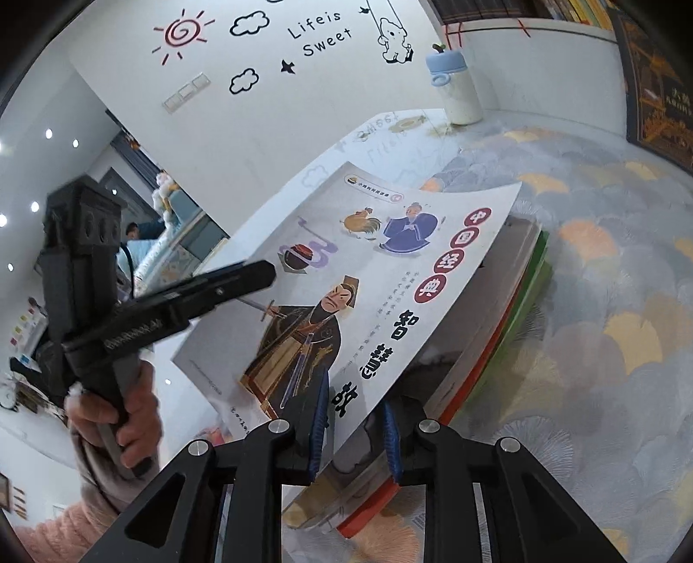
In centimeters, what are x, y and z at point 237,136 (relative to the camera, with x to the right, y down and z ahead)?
(-56.1, -85.8, 105.1)

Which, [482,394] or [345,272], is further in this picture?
[345,272]

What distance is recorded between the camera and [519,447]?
62 millimetres

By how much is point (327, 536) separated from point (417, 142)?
0.51m

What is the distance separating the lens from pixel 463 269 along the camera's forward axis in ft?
0.40

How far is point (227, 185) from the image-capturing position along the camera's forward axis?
45.57 inches

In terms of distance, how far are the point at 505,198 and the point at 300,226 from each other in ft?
0.49

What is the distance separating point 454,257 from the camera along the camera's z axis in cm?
13.2

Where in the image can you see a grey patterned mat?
(584, 303)

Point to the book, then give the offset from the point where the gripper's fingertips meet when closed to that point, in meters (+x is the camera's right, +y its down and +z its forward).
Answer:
(368, 259), offset (0.011, -0.067, 0.042)

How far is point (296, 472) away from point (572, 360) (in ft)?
0.54

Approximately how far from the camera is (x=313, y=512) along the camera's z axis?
0.10 m

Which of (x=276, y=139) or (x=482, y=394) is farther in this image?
(x=276, y=139)

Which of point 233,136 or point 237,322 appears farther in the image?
point 233,136

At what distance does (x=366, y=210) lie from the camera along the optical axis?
19.6cm

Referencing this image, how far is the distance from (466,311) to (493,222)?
0.176 ft

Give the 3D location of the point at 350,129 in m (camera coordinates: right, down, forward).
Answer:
(0.004, -1.083, 1.364)

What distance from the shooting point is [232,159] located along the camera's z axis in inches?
43.39

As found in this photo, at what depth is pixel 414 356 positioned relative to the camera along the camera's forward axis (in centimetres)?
10.8
